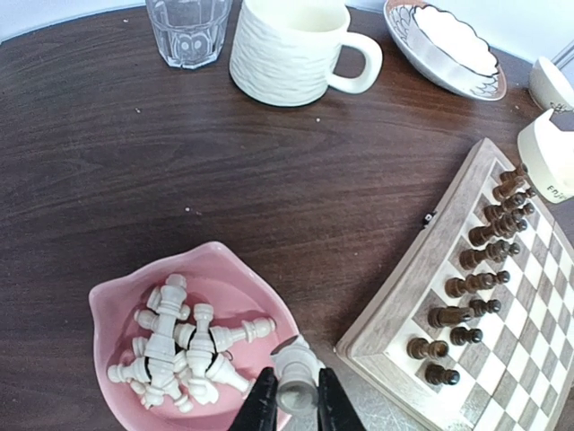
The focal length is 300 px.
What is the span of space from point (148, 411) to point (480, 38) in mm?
568

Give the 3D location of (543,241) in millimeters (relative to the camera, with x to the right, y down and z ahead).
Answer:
(284, 19, 267)

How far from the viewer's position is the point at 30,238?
18.2 centimetres

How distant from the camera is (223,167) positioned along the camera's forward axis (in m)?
0.238

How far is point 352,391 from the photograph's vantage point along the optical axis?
20.3 centimetres

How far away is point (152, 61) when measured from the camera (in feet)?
0.846

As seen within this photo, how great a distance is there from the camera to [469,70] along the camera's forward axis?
11.11 inches

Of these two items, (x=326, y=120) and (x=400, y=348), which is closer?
(x=400, y=348)

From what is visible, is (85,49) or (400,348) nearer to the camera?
(400,348)

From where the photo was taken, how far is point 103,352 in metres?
0.144

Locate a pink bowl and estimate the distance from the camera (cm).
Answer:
[113, 302], 14.8 cm

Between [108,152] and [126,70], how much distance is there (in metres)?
0.101

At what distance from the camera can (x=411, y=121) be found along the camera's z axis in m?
0.302

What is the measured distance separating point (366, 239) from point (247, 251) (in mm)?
98

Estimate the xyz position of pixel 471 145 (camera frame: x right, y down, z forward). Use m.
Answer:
(0.214, -0.096, 0.317)

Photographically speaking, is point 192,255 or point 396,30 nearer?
point 192,255

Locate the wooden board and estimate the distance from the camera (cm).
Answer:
(404, 305), 20.7 cm

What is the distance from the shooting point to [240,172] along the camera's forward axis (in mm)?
239

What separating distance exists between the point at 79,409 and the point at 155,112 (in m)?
0.253
